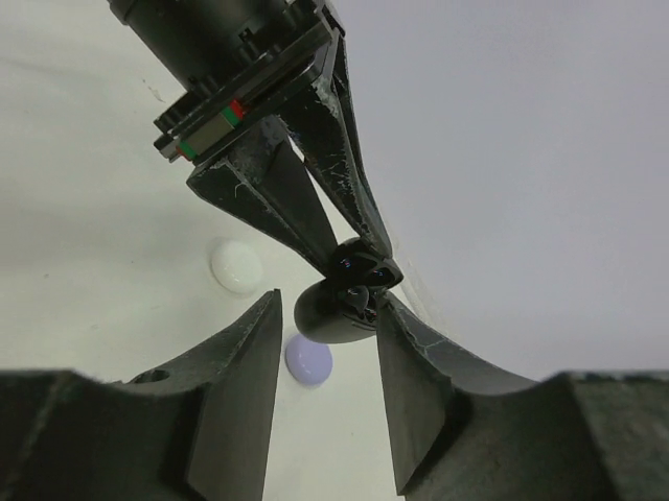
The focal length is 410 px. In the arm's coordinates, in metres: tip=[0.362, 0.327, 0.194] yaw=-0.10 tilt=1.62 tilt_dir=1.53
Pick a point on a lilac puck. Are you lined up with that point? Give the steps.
Lilac puck: pixel (307, 357)
Where the gripper would land, going straight down: (109, 425)
Gap right in the image: about 0.136 m
Gap up in the image: about 0.091 m
Image right, in the arm's axes = (cos(yaw), sin(yaw)) = (cos(-0.10), sin(-0.10)) = (0.995, -0.100)
Image up, in the arm's axes = (-sin(yaw), cos(yaw)) = (0.100, 0.995)
Move = gap right * image right + gap up * image up = 0.136 * (0.995, -0.100) + 0.091 * (0.100, 0.995) = (0.144, 0.077) m
Goal = tip + move = (0.362, 0.327) + (0.144, 0.077) = (0.506, 0.404) m
Length of the move = sqrt(0.144^2 + 0.077^2) = 0.163 m
Lined up (within 0.02 m)? 0.163 >= 0.02, so no
